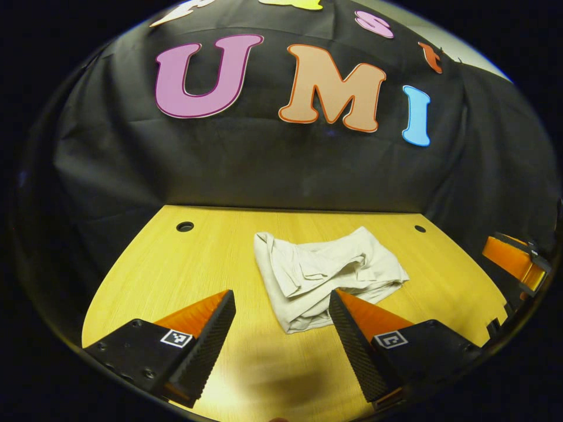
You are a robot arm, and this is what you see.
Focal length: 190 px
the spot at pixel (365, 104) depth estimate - 16.3 inches
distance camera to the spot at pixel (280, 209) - 24.1 inches
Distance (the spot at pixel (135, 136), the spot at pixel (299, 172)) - 20.9 inches
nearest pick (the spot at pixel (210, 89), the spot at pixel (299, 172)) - the spot at pixel (210, 89)
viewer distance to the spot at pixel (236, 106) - 15.7 inches
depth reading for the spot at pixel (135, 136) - 15.5 inches
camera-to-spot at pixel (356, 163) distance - 21.0 inches
